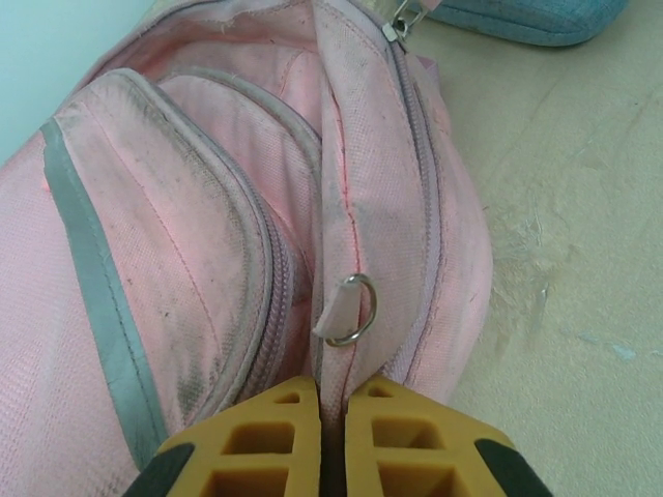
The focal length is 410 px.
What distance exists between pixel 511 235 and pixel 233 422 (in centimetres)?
16.3

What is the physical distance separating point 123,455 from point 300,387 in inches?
2.52

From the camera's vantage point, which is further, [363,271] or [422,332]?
[422,332]

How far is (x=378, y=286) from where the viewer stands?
82 millimetres

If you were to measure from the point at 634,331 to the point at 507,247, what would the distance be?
0.06 m

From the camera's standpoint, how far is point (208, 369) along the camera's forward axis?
106mm

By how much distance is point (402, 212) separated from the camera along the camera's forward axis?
0.299ft

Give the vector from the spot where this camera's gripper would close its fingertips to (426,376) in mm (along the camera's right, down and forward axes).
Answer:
(24, -1, 8)

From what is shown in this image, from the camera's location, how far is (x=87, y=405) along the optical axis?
4.65 inches

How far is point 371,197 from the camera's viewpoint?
8.8 centimetres

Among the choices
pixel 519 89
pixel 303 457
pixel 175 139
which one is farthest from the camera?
pixel 519 89

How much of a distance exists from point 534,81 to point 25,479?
0.28 m

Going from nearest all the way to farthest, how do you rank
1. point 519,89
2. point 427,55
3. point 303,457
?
point 303,457 < point 519,89 < point 427,55

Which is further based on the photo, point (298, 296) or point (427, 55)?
point (427, 55)

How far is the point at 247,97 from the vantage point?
0.497 ft

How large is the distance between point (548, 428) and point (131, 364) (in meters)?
0.15

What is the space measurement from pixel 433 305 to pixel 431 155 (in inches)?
1.62

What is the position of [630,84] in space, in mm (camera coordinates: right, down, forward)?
(154, -82, 203)

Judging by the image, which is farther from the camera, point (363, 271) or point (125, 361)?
point (125, 361)

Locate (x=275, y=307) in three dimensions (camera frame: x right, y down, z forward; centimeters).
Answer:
(-1.4, 1.6, 10.6)

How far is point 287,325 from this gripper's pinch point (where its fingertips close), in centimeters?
2.2

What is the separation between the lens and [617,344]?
0.15 meters

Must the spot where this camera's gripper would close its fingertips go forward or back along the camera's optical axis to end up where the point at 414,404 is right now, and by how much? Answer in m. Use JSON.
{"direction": "back", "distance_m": 0.019}

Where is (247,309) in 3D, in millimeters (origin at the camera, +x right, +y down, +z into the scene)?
(-21, 17, 106)

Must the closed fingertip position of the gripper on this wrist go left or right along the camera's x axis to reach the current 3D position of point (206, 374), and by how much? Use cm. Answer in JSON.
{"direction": "left", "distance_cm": 3.2}

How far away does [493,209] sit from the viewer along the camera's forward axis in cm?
20.0

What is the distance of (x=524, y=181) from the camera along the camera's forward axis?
201 mm
